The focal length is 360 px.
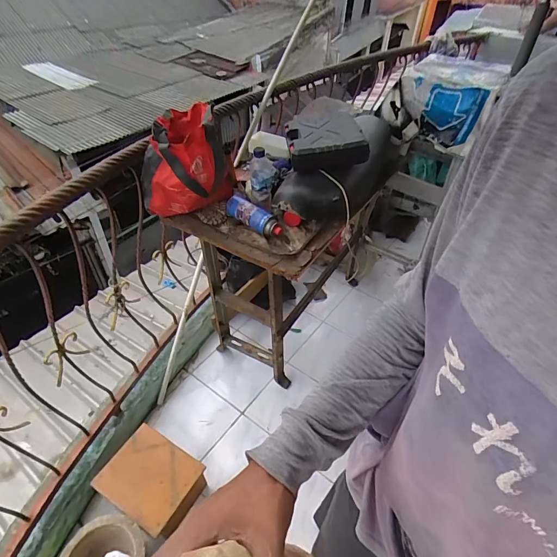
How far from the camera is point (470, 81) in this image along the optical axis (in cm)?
148.5

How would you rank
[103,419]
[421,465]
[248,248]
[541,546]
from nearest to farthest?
1. [541,546]
2. [421,465]
3. [248,248]
4. [103,419]

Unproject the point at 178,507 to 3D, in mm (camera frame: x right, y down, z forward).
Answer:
(-307, 701, 1113)

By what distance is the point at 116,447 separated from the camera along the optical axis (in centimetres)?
128.6

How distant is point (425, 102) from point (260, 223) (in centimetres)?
94.8

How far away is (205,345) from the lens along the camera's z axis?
1649mm

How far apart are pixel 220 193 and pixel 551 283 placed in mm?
1066

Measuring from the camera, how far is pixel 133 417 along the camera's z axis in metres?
1.36

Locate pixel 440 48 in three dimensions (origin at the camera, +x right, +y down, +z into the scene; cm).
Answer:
(103.5, -146.9, 232.7)

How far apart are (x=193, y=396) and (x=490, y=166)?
4.992 ft

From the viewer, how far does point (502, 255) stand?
0.20 m

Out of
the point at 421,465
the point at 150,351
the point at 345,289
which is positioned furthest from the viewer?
the point at 345,289

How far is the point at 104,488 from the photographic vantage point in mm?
1131

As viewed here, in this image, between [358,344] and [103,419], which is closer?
[358,344]

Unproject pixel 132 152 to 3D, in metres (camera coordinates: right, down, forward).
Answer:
(-0.408, -0.354, 1.020)

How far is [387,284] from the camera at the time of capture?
6.626 feet

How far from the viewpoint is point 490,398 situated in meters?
0.21

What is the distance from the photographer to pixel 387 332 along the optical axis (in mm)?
391

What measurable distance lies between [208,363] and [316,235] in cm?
87.9

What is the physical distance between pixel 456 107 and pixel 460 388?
1427mm

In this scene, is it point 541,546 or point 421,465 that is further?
point 421,465

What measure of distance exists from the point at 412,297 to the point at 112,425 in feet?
4.22

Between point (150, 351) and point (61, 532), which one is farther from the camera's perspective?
point (150, 351)
